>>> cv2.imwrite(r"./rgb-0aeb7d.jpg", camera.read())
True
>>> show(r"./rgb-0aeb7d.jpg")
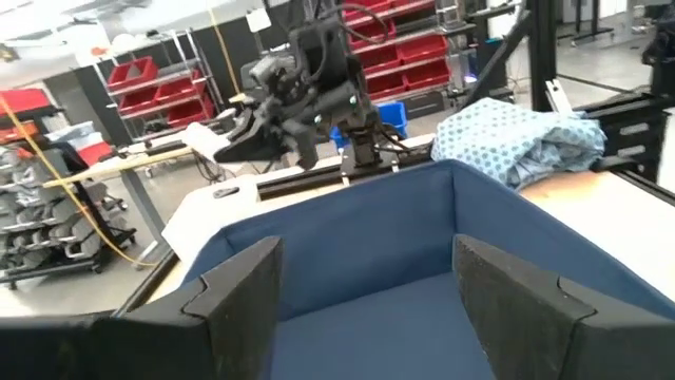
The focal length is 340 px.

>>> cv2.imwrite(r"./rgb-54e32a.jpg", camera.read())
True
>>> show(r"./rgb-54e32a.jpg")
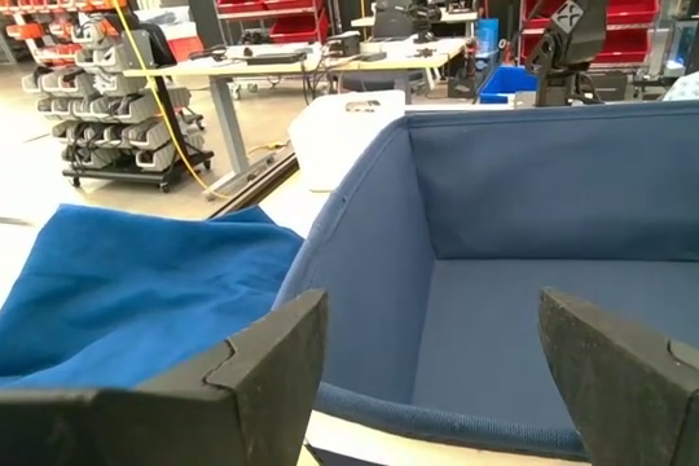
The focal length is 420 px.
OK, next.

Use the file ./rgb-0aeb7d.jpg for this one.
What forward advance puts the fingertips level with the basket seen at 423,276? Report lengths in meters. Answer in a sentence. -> Along the tool axis, the basket seen at 423,276 sits beyond the tool tip by 0.243 m.
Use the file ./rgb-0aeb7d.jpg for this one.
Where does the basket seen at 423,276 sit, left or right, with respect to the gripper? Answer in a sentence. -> Relative to my fingers, the basket seen at 423,276 is on my right.
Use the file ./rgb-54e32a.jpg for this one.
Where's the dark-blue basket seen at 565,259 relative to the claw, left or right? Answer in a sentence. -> Horizontally, the dark-blue basket seen at 565,259 is offset from the gripper to the right.
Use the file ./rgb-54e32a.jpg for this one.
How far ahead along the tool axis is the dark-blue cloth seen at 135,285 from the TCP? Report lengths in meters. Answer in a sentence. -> Along the tool axis, the dark-blue cloth seen at 135,285 sits beyond the tool tip by 0.155 m.
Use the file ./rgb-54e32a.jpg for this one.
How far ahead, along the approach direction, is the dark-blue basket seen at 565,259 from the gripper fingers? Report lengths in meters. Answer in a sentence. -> Along the tool axis, the dark-blue basket seen at 565,259 sits beyond the tool tip by 0.241 m.
